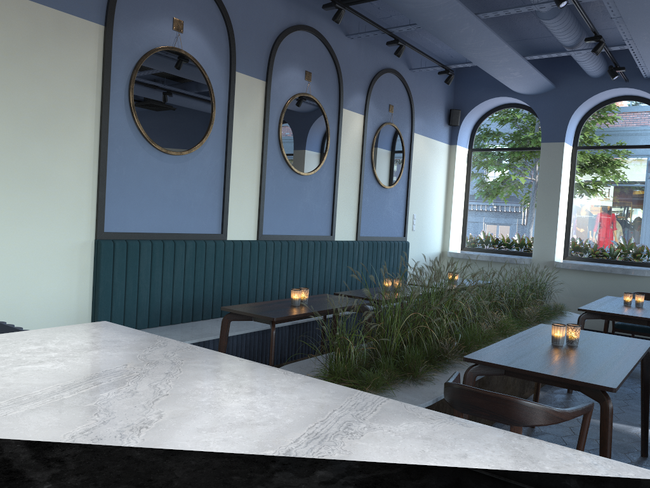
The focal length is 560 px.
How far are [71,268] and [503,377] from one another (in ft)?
10.5

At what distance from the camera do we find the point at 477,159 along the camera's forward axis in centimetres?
921

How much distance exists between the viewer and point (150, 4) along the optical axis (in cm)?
432

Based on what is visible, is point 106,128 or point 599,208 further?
point 599,208

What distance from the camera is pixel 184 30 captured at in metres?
4.60

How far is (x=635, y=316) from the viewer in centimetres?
469

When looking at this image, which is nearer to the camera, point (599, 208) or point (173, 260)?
point (173, 260)

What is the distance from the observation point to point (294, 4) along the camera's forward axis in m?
5.67

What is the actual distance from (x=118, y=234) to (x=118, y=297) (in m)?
0.47

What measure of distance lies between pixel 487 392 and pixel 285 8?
15.1 feet

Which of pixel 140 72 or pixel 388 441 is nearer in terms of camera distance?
pixel 388 441

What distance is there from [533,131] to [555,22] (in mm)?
3105

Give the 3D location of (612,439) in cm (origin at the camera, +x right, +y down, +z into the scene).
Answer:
(200, 136, 392)

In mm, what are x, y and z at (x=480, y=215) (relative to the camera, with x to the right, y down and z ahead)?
(2544, -461, 9190)

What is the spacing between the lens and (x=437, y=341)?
3893 mm

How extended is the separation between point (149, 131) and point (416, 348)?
2641mm

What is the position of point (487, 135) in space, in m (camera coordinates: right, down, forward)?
(2.63, -1.75, 9.12)

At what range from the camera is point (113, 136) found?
416 centimetres

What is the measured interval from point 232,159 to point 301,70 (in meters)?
1.37

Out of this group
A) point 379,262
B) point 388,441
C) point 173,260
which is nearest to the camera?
point 388,441

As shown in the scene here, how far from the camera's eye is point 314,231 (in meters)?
6.24

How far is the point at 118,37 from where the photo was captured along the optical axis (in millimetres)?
4127

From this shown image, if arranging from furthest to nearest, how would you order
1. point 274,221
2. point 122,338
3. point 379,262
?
1. point 379,262
2. point 274,221
3. point 122,338
